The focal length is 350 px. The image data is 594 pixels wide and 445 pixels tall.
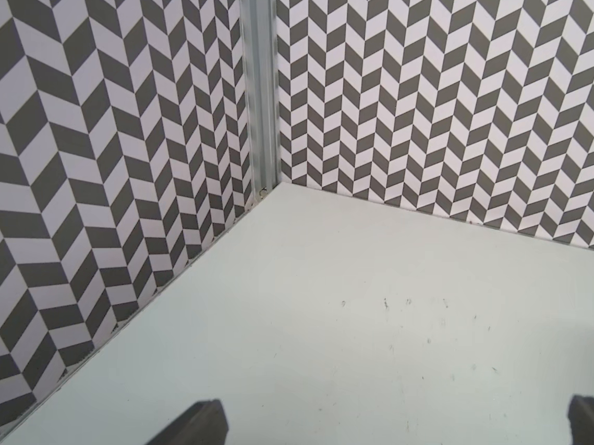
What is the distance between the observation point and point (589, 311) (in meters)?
0.330

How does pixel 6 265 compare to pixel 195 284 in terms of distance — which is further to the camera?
pixel 195 284

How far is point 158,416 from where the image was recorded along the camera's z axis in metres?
0.269

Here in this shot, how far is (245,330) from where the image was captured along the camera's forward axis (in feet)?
1.060

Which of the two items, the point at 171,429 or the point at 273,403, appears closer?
the point at 171,429

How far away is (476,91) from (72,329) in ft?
1.589

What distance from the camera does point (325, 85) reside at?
1.552 feet

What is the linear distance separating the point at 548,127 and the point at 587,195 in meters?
0.107

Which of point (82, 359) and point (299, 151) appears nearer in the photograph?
point (82, 359)

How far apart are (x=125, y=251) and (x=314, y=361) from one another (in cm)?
21.9

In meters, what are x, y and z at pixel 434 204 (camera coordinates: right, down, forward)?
(0.208, -0.026, 0.496)

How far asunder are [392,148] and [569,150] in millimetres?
227

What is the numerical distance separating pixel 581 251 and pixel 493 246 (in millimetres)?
129

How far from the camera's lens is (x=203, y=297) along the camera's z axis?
0.355 meters

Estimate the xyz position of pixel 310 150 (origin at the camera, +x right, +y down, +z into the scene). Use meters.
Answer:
(0.024, -0.103, 0.533)

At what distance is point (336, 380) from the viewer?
11.02 inches

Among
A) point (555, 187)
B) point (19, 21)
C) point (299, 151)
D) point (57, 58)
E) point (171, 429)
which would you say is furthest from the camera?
point (299, 151)

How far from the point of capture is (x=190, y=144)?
43.1 cm

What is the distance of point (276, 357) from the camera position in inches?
11.81

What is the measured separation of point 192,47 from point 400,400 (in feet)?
1.260

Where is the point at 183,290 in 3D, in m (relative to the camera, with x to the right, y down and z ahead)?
(-0.103, 0.060, 0.362)

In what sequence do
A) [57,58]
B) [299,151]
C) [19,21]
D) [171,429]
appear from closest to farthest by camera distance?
[171,429] < [19,21] < [57,58] < [299,151]

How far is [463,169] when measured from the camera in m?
0.455
